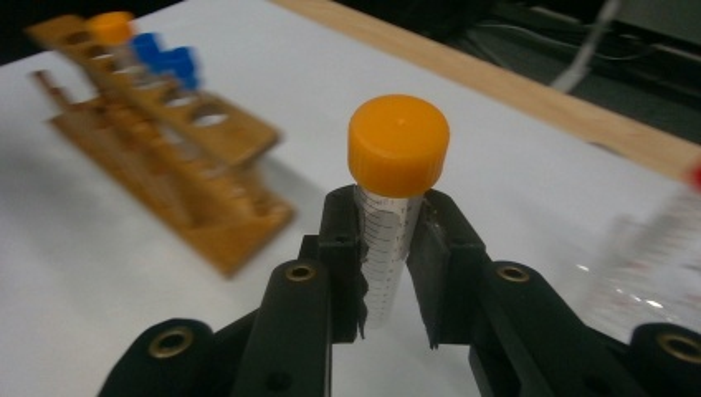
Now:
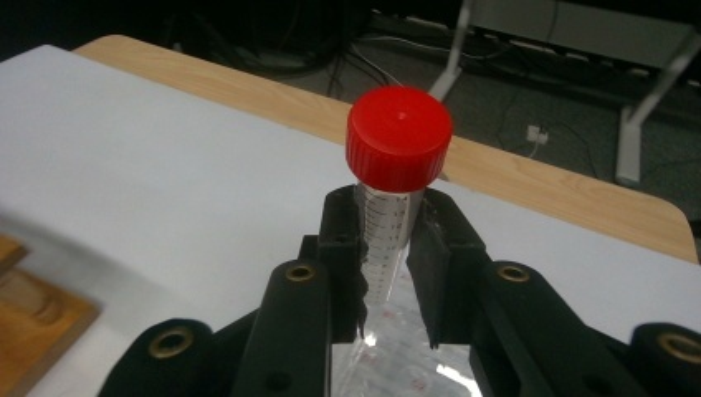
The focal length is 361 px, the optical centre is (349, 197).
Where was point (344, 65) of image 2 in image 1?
[460, 49]
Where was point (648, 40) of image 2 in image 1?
out of view
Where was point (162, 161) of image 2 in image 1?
[339, 98]
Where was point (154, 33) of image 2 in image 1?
out of view
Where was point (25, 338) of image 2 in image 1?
[244, 222]
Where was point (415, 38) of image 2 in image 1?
[539, 30]
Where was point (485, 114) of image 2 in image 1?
hidden
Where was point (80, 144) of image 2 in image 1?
[265, 73]
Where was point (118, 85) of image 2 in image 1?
[293, 26]
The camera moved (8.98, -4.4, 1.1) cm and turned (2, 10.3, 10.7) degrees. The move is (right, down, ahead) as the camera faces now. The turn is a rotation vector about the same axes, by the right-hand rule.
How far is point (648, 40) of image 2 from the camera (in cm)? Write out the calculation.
Match in image 1: out of view, so can't triangulate
Depth by eye ≈ 123.7 cm
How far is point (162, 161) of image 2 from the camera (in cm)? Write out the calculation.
Match in image 1: (339, 98)
Lens distortion: small
Corrected for the turn = (339, 98) rotated by (-2, -10.3, -10.7) degrees = (256, 119)
Parallax in x = 256 − 162 = 94 px
Pixels from centre = 256 − 349 = -93 px
Depth = (focal length × move right − pixels from centre × move ahead) ÷ parallax = (361 × 8.98 − (-93) × 1.1) ÷ 94 = (3241.78 − (-102.3)) ÷ 94 = 3344.08 ÷ 94 = 35.6 cm
